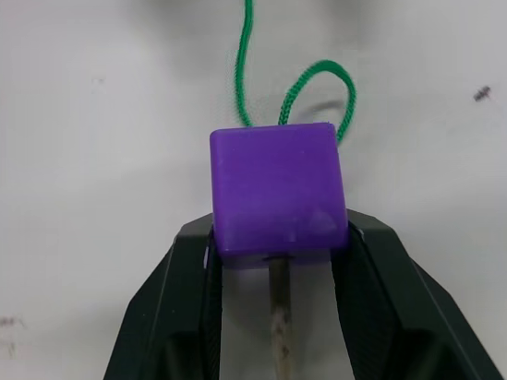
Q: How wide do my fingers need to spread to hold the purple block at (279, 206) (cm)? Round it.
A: 3 centimeters
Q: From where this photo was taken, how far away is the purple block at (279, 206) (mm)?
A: 77 millimeters
